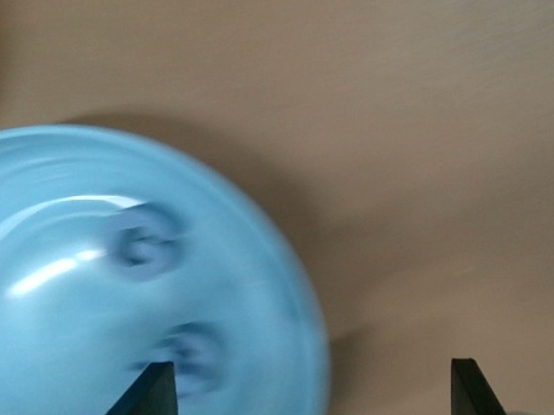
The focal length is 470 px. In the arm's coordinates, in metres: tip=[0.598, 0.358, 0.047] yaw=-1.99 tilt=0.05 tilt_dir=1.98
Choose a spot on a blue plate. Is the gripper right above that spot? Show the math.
Blue plate: at (111, 257)
Spot straight below the gripper: (322, 313)
Gap right in the picture ≈ -0.088 m
Gap up in the picture ≈ 0.031 m
Picture right, in the arm's axes = (cos(yaw), sin(yaw)) = (cos(-1.99), sin(-1.99)) = (-0.407, -0.913)
Picture up, in the arm's axes = (-sin(yaw), cos(yaw)) = (0.913, -0.407)
Move = gap right × picture right + gap up × picture up = -0.088 × (-0.407, -0.913) + 0.031 × (0.913, -0.407) = (0.064, 0.068) m
Goal = tip + move = (0.598, 0.358) + (0.064, 0.068) = (0.662, 0.426) m
Distance to move = √(0.064² + 0.068²) = 0.093 m
Lined up (within 0.02 m)? 0.093 ≥ 0.02, so no
